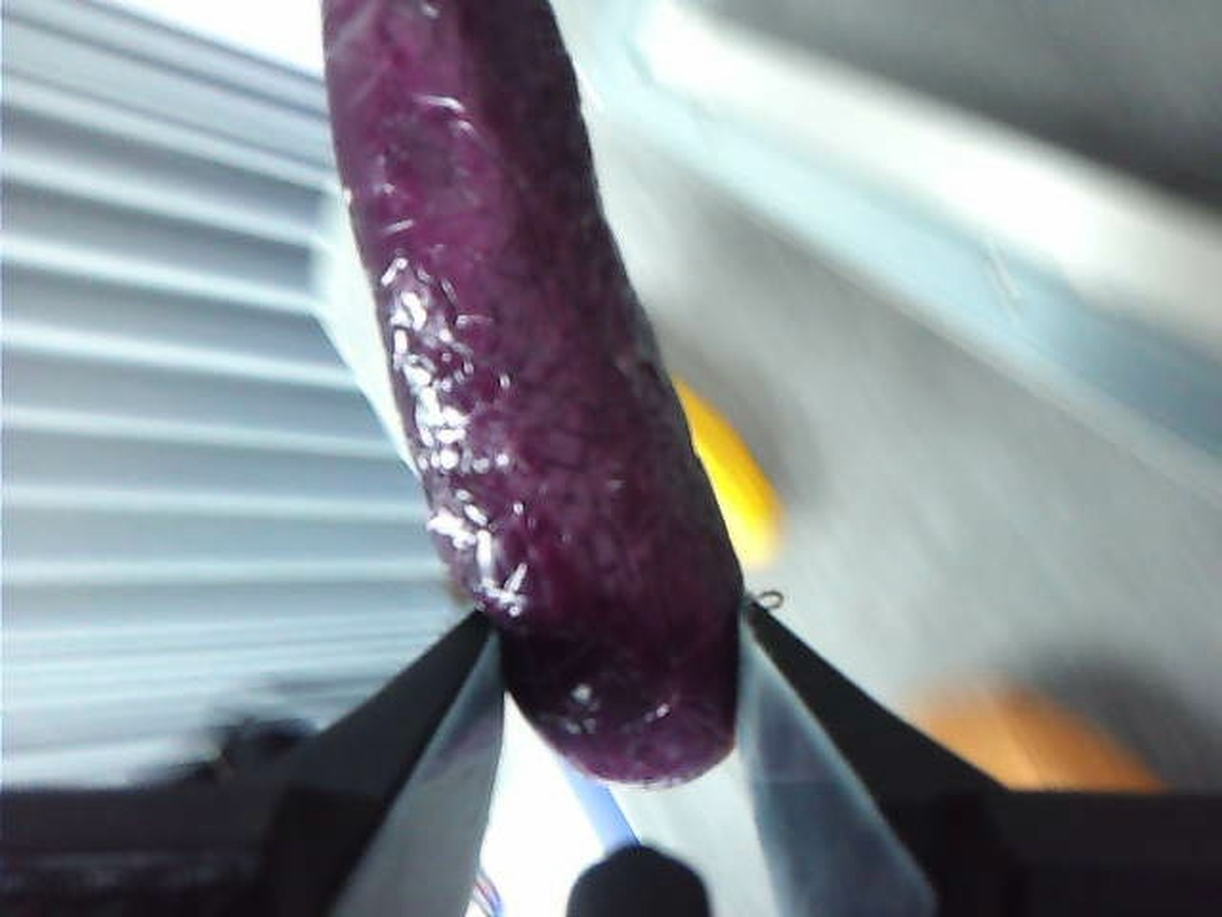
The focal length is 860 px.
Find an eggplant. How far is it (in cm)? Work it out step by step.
Pixel: (537, 423)
Opposite edges: (403, 423), (653, 340)
Size in the image = √((653 − 403)² + (423 − 340)²) = 263 px
Real size ≈ 3.5 cm
Depth = focal length × real size / size in the image = 860 × 3.5 / 263 = 11.4 cm
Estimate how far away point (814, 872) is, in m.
0.09
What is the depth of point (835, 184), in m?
0.30
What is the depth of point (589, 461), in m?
0.11
